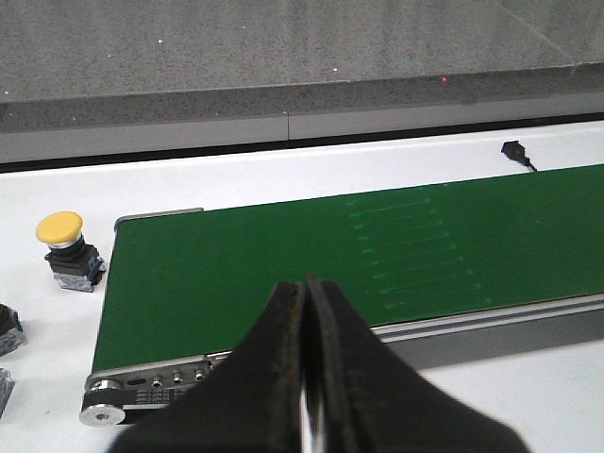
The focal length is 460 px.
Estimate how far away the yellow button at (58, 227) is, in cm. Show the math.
Real size ≈ 3.7 cm
Edges: (37, 227), (81, 227)
Apparent size = 81 − 37 = 44 px
Distance = focal length × real size ÷ apparent size = 460 × 3.7 ÷ 44 = 38.7 cm
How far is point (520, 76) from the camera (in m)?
0.597
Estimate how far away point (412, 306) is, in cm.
35.3
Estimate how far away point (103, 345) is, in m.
0.328
